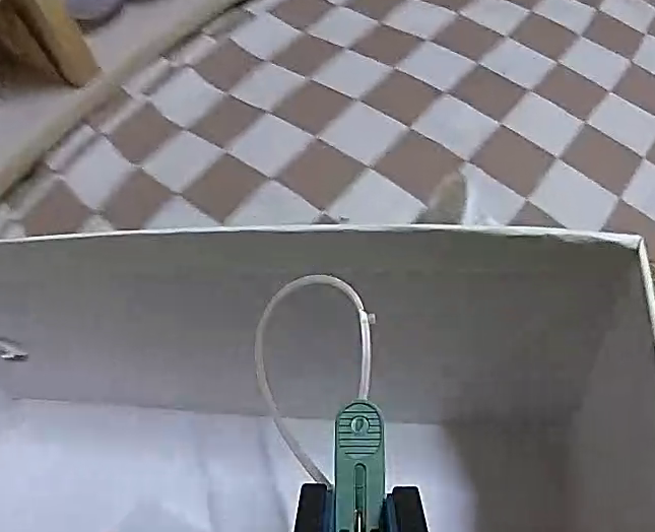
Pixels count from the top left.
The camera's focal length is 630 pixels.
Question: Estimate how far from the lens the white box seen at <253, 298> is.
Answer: approximately 184 mm

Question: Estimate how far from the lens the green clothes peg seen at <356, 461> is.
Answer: approximately 119 mm

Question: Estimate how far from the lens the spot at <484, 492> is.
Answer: approximately 217 mm

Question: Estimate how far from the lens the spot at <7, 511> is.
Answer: approximately 244 mm

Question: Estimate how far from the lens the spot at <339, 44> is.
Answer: approximately 406 mm

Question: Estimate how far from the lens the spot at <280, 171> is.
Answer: approximately 342 mm

